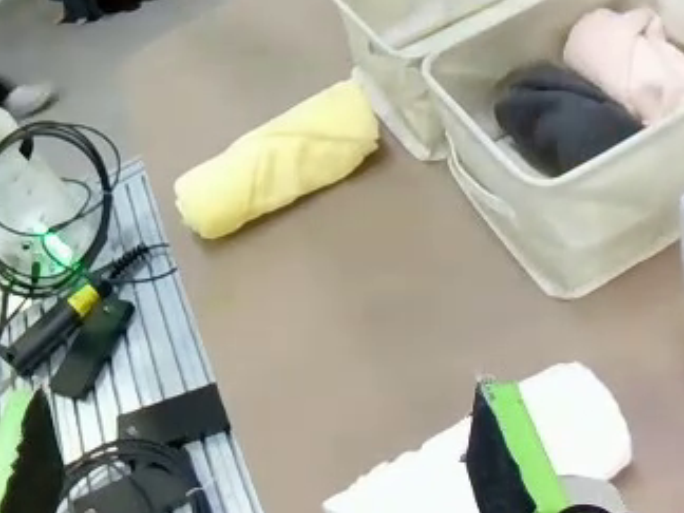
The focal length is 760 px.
Q: Please tell me whether pixel (195, 1) or pixel (182, 32) is farther from the camera.
A: pixel (195, 1)
Q: Please tell me whether pixel (640, 140) or pixel (229, 70) is farther from the camera.
A: pixel (229, 70)
Q: Please tell me whether pixel (372, 442) or pixel (281, 68) is farther from the camera.
A: pixel (281, 68)
Q: how far is pixel (640, 140) from pixel (123, 328) in real life
A: approximately 70.5 centimetres
Q: How far from the camera would you say pixel (123, 328) is?
A: approximately 98.3 centimetres
